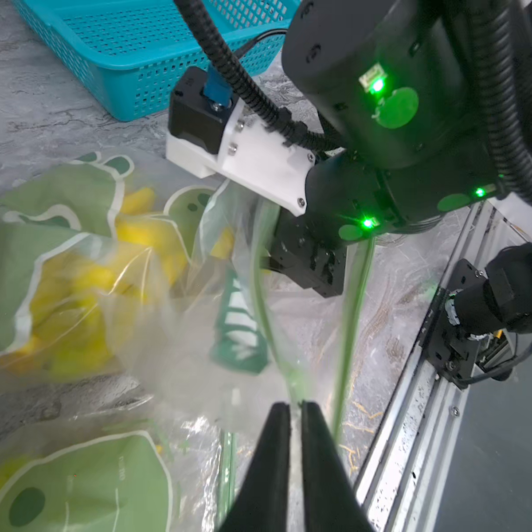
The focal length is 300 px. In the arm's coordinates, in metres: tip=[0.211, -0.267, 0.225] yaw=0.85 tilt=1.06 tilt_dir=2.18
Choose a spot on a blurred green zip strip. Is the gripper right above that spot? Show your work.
Blurred green zip strip: pixel (347, 346)
Where the gripper would land: (205, 435)
Gap right in the picture ≈ 0.152 m
Gap up in the picture ≈ 0.087 m
Picture right, in the arm's axes = (cos(yaw), sin(yaw)) = (cos(0.85), sin(0.85)) = (0.660, 0.751)
Picture up, in the arm's axes = (-sin(yaw), cos(yaw)) = (-0.751, 0.660)
Move = gap right × picture right + gap up × picture up = 0.152 × (0.660, 0.751) + 0.087 × (-0.751, 0.660) = (0.035, 0.172) m
Target = tip + move = (0.211, -0.267) + (0.035, 0.172) = (0.246, -0.095) m
Length of the move = √(0.035² + 0.172²) = 0.176 m
Lined up (within 0.02 m)? 0.176 ≥ 0.02, so no
